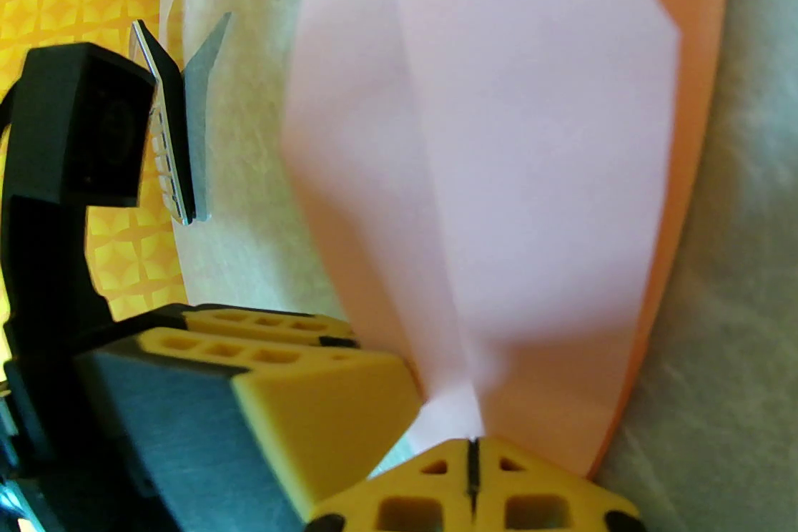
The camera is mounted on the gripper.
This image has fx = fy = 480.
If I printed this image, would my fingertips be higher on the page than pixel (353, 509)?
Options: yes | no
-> yes
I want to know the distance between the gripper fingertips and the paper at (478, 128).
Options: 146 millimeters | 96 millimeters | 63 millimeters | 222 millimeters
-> 63 millimeters
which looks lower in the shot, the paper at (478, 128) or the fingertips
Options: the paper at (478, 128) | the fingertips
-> the fingertips
